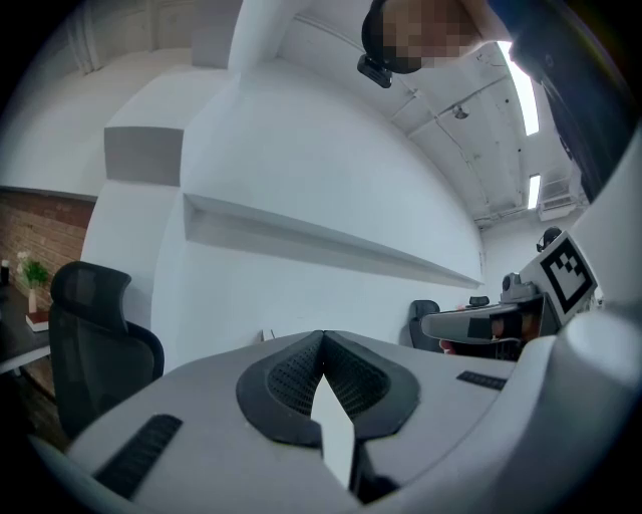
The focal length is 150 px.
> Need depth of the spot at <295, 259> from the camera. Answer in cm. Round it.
Close to 75 cm.
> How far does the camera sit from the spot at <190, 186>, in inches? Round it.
Estimated at 17 in.
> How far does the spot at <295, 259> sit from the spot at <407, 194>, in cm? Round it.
My estimate is 104 cm.
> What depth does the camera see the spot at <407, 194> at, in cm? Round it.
Around 109 cm.
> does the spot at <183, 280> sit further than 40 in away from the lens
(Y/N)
N
